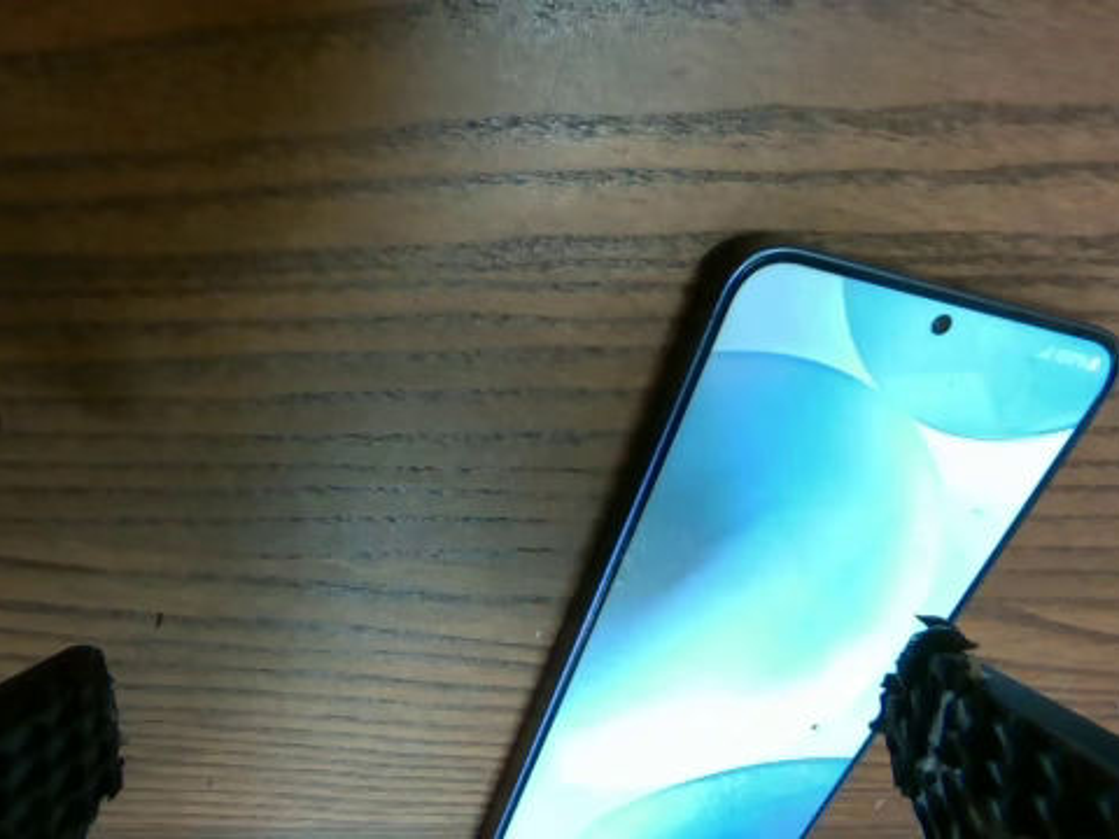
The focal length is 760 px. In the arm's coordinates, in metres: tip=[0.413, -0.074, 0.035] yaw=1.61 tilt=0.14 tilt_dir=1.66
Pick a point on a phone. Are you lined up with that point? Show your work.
Phone: pixel (882, 409)
Where the gripper would land: (445, 512)
Gap right in the image ~ 0.072 m
Gap up in the image ~ 0.020 m
Image right, in the arm's axes = (cos(yaw), sin(yaw)) = (cos(1.61), sin(1.61)) = (-0.039, 0.999)
Image up, in the arm's axes = (-sin(yaw), cos(yaw)) = (-0.999, -0.039)
Move = gap right * image right + gap up * image up = 0.072 * (-0.039, 0.999) + 0.020 * (-0.999, -0.039) = (-0.023, 0.071) m
Target = tip + move = (0.413, -0.074) + (-0.023, 0.071) = (0.390, -0.003) m
Length of the move = sqrt((-0.023)**2 + 0.071**2) = 0.075 m
Lined up (within 0.02 m)? 0.075 >= 0.02, so no
